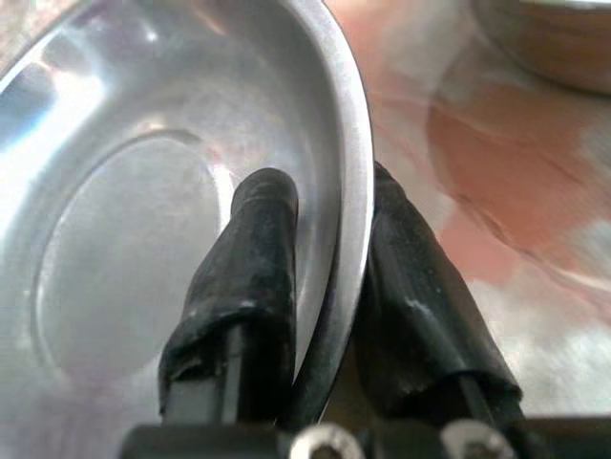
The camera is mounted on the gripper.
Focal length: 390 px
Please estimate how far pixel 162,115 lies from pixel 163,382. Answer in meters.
0.117 meters
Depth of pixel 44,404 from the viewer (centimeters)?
12.2 centimeters
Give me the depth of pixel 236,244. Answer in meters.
0.063 meters
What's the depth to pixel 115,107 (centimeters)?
16.1 centimeters
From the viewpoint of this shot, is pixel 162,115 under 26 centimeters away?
yes
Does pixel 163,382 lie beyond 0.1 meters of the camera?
no
